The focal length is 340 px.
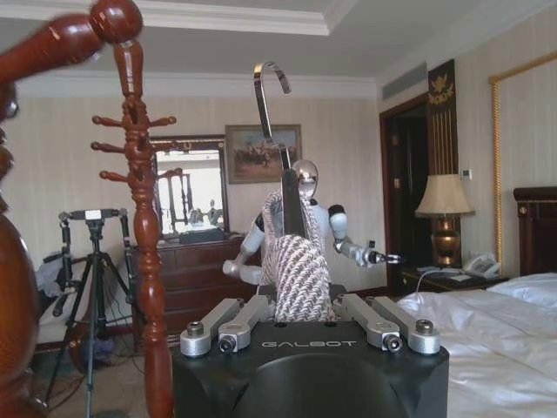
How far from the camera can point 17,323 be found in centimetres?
25.4

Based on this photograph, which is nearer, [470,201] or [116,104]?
[470,201]

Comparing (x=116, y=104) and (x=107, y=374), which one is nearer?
(x=107, y=374)

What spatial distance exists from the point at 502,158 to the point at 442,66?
0.982 metres

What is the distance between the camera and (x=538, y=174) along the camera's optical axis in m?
2.174

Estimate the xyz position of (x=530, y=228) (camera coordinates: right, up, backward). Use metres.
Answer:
(1.598, -0.092, -2.179)

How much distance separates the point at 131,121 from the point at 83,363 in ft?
7.761

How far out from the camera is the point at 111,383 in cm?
242.0

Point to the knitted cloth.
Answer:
[298,279]

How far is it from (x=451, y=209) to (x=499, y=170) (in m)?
0.421

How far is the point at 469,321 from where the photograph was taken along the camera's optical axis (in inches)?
58.77

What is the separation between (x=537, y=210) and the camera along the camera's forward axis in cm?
213.3

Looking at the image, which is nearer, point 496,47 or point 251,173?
point 496,47

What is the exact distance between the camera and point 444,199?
2.567 meters

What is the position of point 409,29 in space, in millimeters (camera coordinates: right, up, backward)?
(1026, 1475, -2712)

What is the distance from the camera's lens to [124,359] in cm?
280.4

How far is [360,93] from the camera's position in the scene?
12.653 feet

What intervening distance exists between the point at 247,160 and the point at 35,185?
196.9 cm
